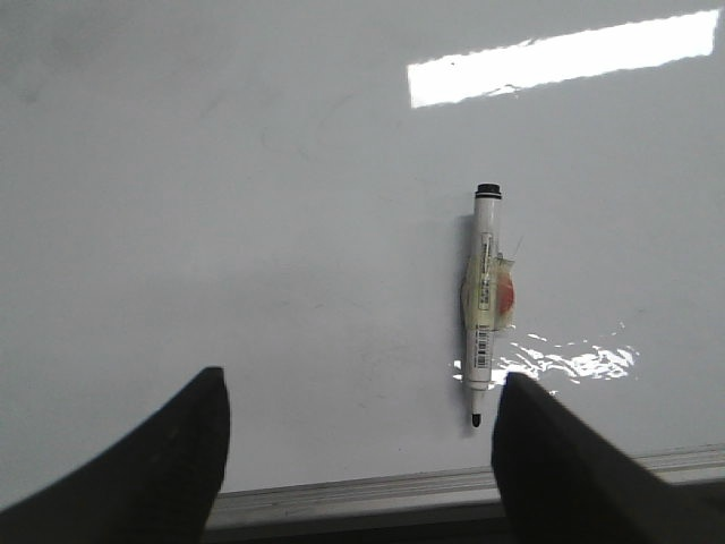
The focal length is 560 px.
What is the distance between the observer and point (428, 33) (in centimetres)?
36.7

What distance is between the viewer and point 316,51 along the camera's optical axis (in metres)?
0.37

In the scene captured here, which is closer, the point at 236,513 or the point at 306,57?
the point at 236,513

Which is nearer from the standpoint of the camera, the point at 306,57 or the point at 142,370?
the point at 142,370

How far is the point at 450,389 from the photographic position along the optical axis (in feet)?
1.09

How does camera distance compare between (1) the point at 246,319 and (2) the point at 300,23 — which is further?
(2) the point at 300,23

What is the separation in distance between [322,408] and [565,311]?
15.7cm

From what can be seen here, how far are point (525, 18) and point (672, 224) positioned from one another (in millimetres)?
159

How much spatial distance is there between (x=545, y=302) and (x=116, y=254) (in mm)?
269

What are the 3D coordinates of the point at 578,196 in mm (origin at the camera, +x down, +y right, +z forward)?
(-32, 132, 345)

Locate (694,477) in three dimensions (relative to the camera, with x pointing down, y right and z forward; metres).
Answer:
(0.127, 0.185, 0.314)

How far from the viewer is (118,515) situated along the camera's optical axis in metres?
0.07

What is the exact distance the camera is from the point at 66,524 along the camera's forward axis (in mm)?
64

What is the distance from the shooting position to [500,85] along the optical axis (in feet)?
1.18

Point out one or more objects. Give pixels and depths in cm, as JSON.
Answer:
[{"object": "white marker", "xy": [483, 302], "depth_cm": 31.4}]

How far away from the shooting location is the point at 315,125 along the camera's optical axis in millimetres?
363

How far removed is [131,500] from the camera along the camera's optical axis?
7.0 centimetres

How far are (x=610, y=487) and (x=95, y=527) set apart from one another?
0.06 m
